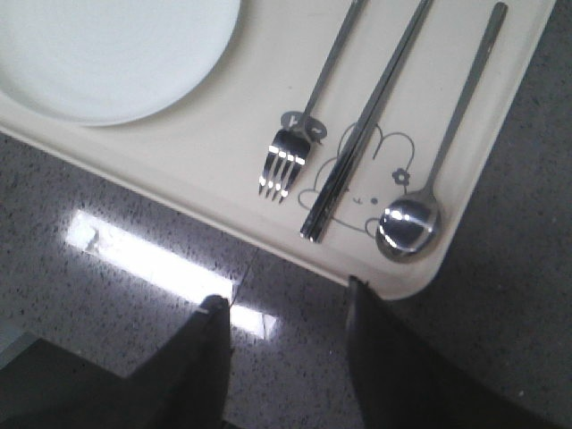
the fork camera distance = 11.1 inches
